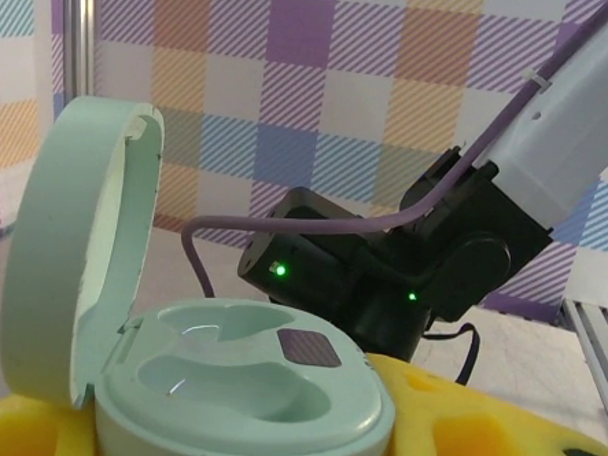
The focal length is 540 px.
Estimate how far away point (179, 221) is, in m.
0.88
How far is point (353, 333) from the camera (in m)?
0.34
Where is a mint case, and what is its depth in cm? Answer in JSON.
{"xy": [240, 389], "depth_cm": 6.9}
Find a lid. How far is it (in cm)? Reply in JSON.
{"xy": [76, 252], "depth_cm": 5.8}
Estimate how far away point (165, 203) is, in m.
0.88
